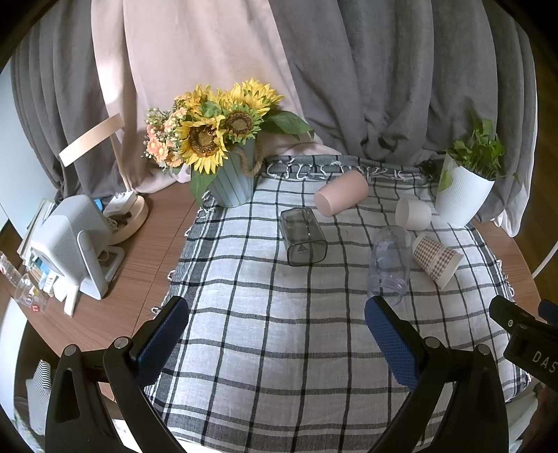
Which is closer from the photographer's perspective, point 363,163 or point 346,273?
point 346,273

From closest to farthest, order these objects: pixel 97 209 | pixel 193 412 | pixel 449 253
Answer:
pixel 193 412 → pixel 449 253 → pixel 97 209

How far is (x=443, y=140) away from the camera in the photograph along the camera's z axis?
434 mm

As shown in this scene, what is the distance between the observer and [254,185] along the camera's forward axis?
540 millimetres

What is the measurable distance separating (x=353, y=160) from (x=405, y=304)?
15.46 inches

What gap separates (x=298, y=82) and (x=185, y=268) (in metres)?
0.512

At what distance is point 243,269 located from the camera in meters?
0.365

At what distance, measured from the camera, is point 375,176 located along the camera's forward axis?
516 millimetres

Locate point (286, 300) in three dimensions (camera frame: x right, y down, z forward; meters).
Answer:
(0.016, 0.099, 0.321)

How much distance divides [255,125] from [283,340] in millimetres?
325

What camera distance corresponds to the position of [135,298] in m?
0.339

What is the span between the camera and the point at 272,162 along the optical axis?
0.546m

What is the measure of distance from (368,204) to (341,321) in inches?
11.11

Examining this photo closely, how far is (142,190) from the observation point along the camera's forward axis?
23.14 inches

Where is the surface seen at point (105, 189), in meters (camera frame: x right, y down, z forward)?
(-0.634, -0.175, 0.597)

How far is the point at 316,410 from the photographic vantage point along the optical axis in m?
0.202

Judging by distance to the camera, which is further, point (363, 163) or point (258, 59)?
point (363, 163)
